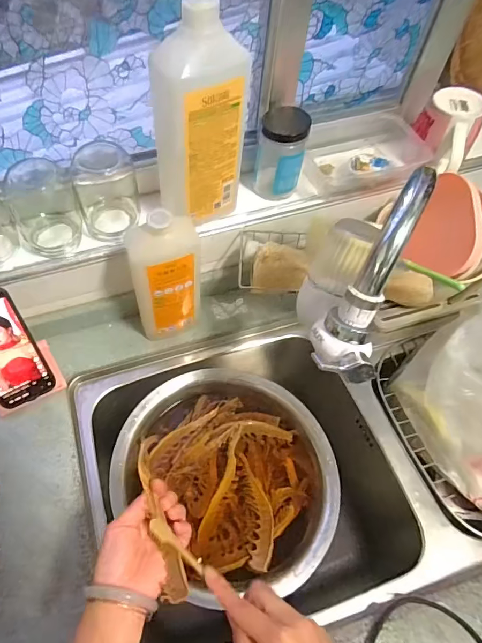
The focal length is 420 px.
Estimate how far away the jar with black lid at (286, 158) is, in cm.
57.3
